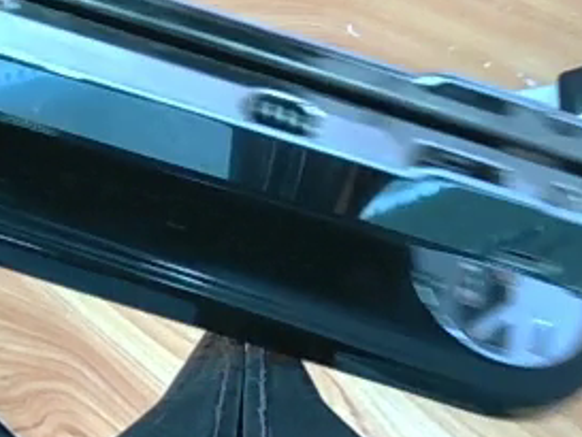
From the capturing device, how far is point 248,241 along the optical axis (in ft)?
0.372

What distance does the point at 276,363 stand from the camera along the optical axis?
4.81 inches

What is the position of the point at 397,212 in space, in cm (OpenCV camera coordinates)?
(1.2, -0.1, 11.0)

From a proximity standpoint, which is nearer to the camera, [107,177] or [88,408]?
[107,177]

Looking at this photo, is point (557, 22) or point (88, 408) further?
point (88, 408)

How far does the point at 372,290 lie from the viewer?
116mm

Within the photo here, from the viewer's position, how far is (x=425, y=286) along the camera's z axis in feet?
0.387

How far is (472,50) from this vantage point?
0.319 m

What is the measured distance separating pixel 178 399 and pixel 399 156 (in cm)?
3.8

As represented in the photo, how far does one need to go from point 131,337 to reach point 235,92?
0.249m

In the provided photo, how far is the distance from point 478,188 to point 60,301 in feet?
0.910

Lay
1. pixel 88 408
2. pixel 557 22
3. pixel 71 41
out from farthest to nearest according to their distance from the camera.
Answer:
pixel 88 408
pixel 557 22
pixel 71 41

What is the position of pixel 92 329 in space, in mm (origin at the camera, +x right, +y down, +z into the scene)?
(-76, 43, 347)

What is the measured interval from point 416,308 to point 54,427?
0.258 meters

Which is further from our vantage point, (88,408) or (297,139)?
(88,408)

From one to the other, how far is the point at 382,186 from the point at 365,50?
0.774 feet

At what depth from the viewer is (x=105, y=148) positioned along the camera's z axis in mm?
106

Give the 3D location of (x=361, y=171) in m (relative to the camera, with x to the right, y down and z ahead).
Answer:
(0.008, -0.005, 0.105)

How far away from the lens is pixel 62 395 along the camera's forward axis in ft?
1.128

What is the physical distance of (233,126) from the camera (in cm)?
10.2

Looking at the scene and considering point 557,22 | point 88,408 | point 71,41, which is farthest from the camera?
point 88,408

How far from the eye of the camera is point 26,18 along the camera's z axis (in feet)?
0.338
